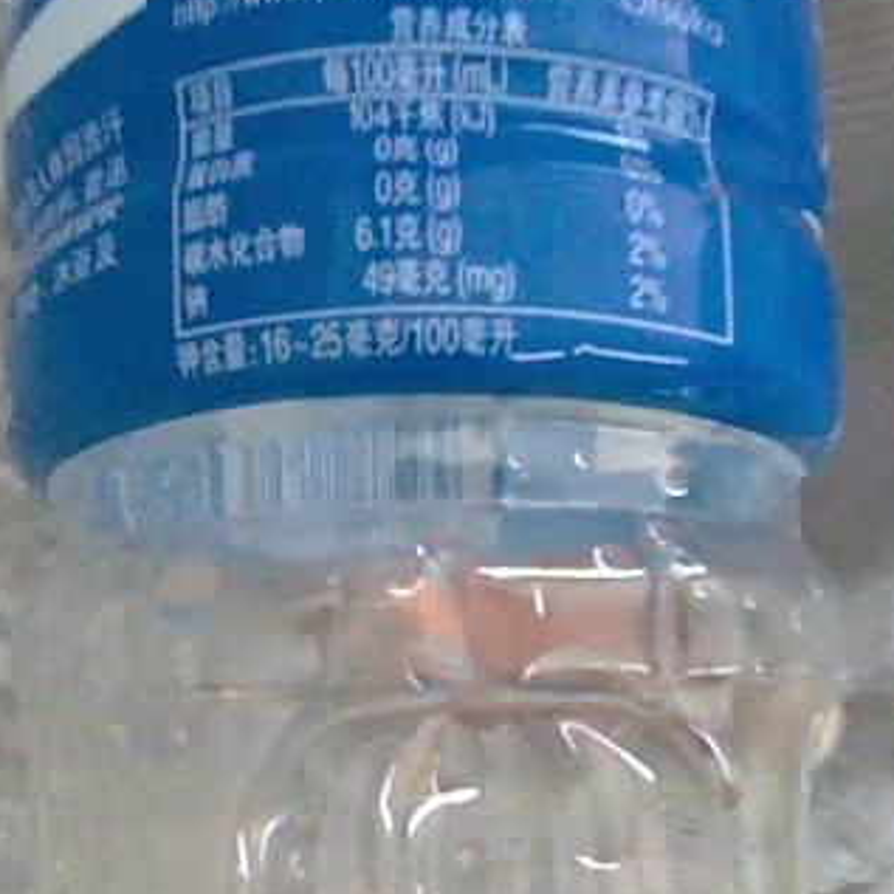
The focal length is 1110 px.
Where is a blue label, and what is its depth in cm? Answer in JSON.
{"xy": [334, 153], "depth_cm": 6.0}
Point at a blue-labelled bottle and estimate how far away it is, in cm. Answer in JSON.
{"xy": [424, 365], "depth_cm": 5.9}
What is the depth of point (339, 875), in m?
0.060
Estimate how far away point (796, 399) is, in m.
0.070
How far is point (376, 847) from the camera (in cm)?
6.0
